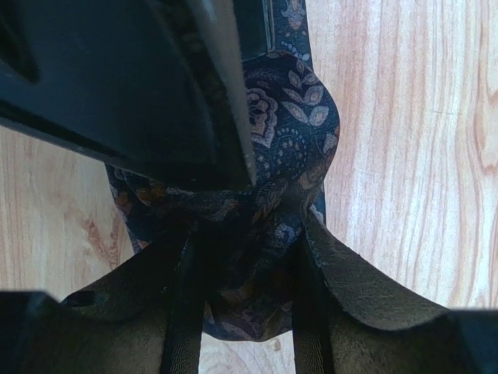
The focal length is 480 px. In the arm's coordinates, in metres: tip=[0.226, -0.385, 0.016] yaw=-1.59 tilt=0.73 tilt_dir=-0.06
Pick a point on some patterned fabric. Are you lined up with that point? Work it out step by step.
Patterned fabric: at (250, 220)
Going straight down, the gripper lands at: (249, 209)
Offset right in the picture ≈ -0.001 m
Offset up in the picture ≈ 0.008 m (as if seen from straight overhead; perspective puts the point's pixel below the landing spot)
Picture right, in the arm's axes = (cos(yaw), sin(yaw)) = (cos(-1.59), sin(-1.59)) = (-0.019, -1.000)
Picture up, in the arm's axes = (-sin(yaw), cos(yaw)) = (1.000, -0.019)
Move = offset right * picture right + offset up * picture up = -0.001 * (-0.019, -1.000) + 0.008 * (1.000, -0.019) = (0.008, 0.001) m
Goal = tip + move = (0.226, -0.385) + (0.008, 0.001) = (0.234, -0.384) m
Distance to move = sqrt(0.008^2 + 0.001^2) = 0.008 m
Lined up (within 0.02 m)? 0.008 < 0.02, so yes
